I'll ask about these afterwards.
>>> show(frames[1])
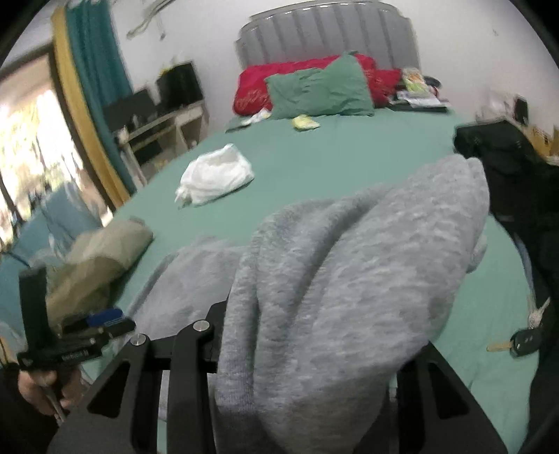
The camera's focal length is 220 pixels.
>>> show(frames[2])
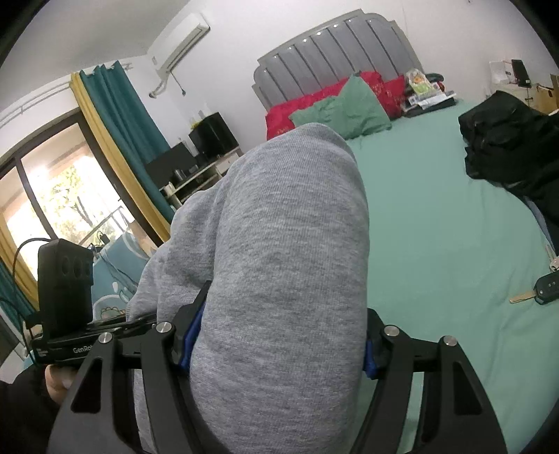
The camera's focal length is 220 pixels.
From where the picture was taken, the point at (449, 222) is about 27 cm away.
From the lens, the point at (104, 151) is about 125 cm away.
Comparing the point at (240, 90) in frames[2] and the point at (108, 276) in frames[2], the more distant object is the point at (240, 90) in frames[2].
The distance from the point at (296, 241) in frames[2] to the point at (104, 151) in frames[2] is 198 cm.
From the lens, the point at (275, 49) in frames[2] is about 134 cm away.
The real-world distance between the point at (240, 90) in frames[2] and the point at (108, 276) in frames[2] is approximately 187 cm.
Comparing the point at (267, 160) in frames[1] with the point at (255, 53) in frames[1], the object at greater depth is the point at (255, 53) in frames[1].
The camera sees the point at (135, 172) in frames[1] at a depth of 130 cm.
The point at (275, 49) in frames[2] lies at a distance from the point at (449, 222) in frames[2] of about 189 cm.
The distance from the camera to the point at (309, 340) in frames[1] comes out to 7 cm.
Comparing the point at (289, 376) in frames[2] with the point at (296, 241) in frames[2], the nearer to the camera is the point at (289, 376) in frames[2].
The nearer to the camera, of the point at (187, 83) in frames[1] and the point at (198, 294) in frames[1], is the point at (198, 294) in frames[1].
